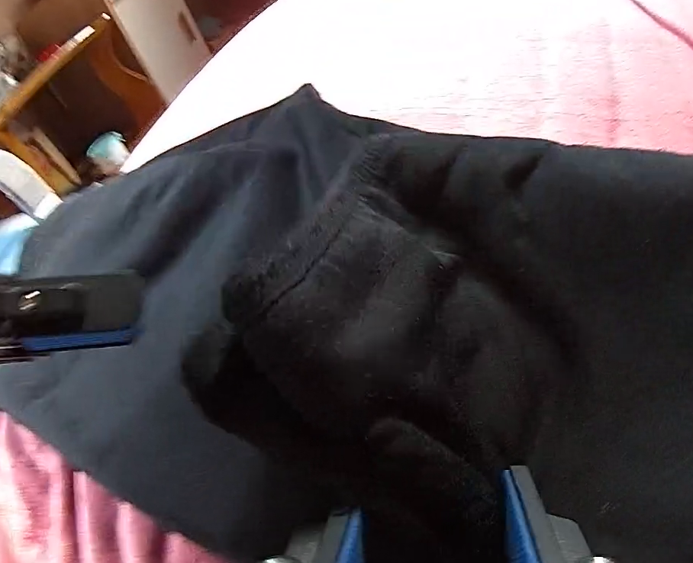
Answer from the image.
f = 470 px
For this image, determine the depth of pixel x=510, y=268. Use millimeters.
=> 157 millimeters
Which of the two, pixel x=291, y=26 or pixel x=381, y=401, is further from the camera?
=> pixel x=291, y=26
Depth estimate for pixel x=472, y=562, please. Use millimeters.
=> 114 millimeters
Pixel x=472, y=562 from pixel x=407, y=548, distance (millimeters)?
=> 20 millimeters
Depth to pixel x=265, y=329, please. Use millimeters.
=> 119 millimeters
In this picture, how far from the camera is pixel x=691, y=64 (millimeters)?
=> 240 millimeters
